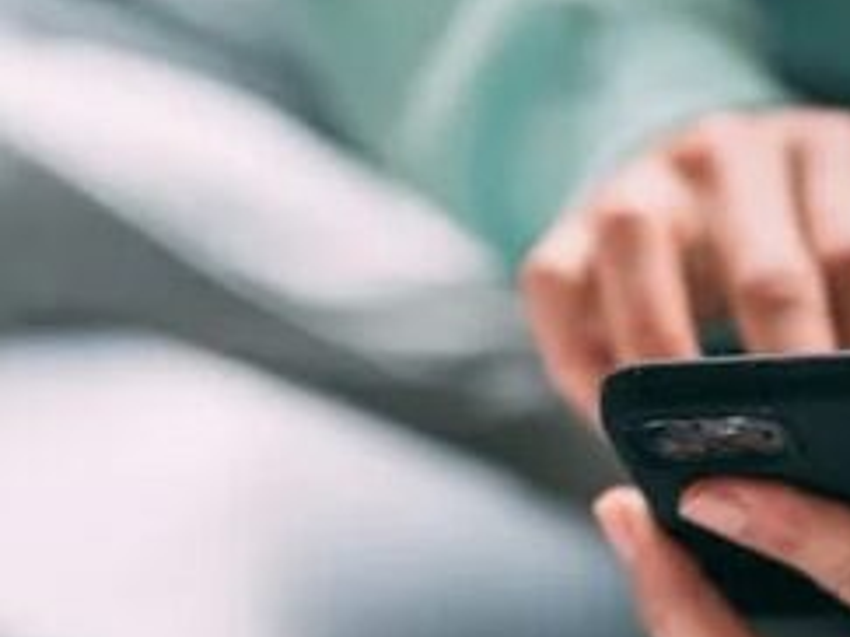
What distance is the phone camera module from the camera at? No need to be exact. Don't use digits. ninety centimetres
